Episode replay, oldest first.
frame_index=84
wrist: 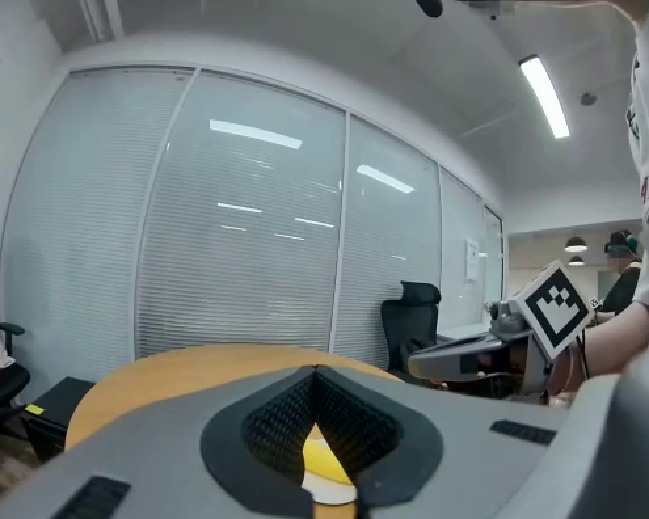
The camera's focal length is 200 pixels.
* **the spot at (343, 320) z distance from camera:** 116.6 centimeters.
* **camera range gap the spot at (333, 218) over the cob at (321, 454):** 92.5 centimeters.
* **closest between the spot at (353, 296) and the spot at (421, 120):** The spot at (353, 296).
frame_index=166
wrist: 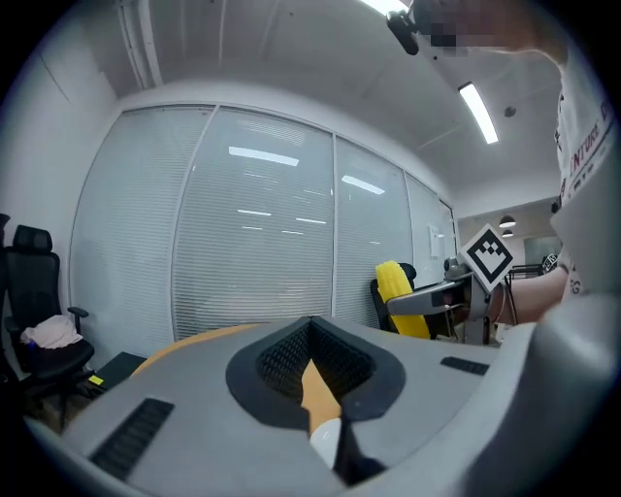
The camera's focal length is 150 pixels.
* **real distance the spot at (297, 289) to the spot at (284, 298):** 10.0 centimeters.
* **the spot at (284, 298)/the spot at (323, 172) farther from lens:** The spot at (323, 172).
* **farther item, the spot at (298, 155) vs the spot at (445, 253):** The spot at (445, 253).
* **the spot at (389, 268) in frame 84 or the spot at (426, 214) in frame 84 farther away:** The spot at (426, 214) in frame 84.
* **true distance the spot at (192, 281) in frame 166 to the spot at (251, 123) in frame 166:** 122.2 centimeters.
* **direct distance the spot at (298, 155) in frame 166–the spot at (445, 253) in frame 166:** 261.6 centimeters.
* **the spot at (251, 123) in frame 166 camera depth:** 92.0 centimeters.
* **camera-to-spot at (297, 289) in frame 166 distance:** 94.0 centimeters.
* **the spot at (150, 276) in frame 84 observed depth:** 74.3 centimeters.
